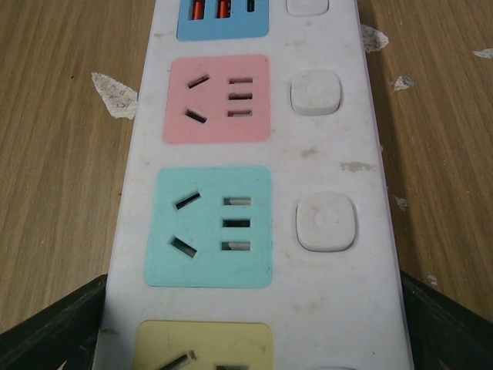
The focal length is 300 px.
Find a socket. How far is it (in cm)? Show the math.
Pixel: (166, 344)
Endpoints: (135, 345), (272, 345)
Apparent size = 272 - 135 = 137 px
Physical size ≈ 3.3 cm
Depth = focal length · physical size / apparent size = 300 · 3.3 / 137 = 7.2 cm
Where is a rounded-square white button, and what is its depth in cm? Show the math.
Pixel: (316, 88)
Endpoints: (291, 92), (340, 92)
Apparent size = 340 - 291 = 49 px
Physical size ≈ 1.5 cm
Depth = focal length · physical size / apparent size = 300 · 1.5 / 49 = 9.2 cm
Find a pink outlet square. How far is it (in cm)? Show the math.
Pixel: (218, 94)
Endpoints: (167, 101), (269, 98)
Apparent size = √((269 - 167)² + (101 - 98)²) = 102 px
Physical size ≈ 3.3 cm
Depth = focal length · physical size / apparent size = 300 · 3.3 / 102 = 9.7 cm
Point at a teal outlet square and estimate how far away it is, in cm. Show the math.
Pixel: (211, 230)
Endpoints: (150, 227), (270, 227)
Apparent size = 270 - 150 = 120 px
Physical size ≈ 3.3 cm
Depth = focal length · physical size / apparent size = 300 · 3.3 / 120 = 8.2 cm
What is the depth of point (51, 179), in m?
0.129
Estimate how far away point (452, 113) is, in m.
0.120
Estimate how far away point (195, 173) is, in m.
0.087
